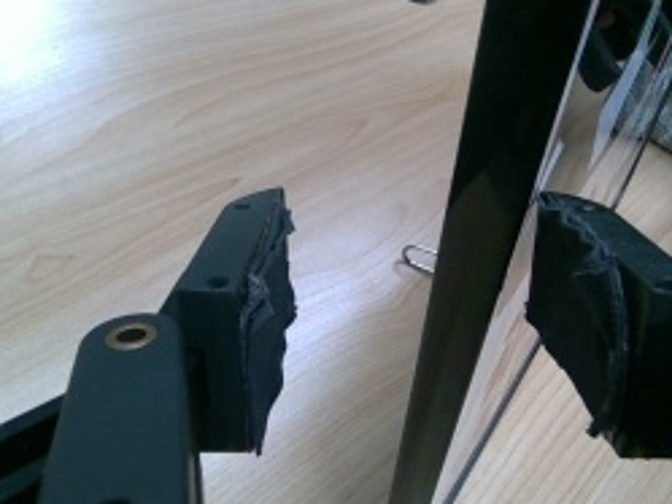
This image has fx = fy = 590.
Which is the far one, pixel column 392, row 427 or pixel column 198, row 354?
Answer: Pixel column 392, row 427.
Give the 3D distance separating pixel column 41, row 295 and pixel column 392, row 427. Use mm.
Answer: 161 millimetres.
Tell me the distance from the viewpoint to pixel column 379, row 313. Use mm.
Answer: 292 millimetres.
Depth of pixel column 174, row 249 from the viewer (mm)?
Answer: 279 millimetres.
Measure the straight-line distance from pixel column 303, row 437 to pixel column 174, row 249. Use mm.
Answer: 106 millimetres.
What's the camera depth reading for pixel column 349, row 219 (mm)?
Answer: 319 millimetres.
